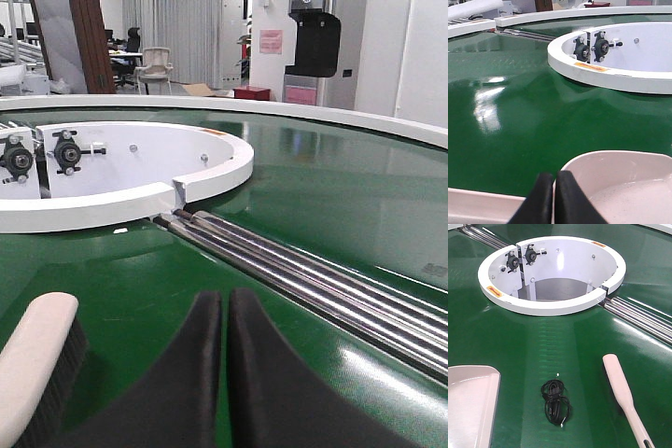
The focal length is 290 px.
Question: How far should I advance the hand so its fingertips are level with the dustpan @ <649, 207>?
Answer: ~144 millimetres

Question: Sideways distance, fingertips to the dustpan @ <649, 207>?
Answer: right by 101 millimetres

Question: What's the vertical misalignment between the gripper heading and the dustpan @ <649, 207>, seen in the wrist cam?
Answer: down by 125 millimetres

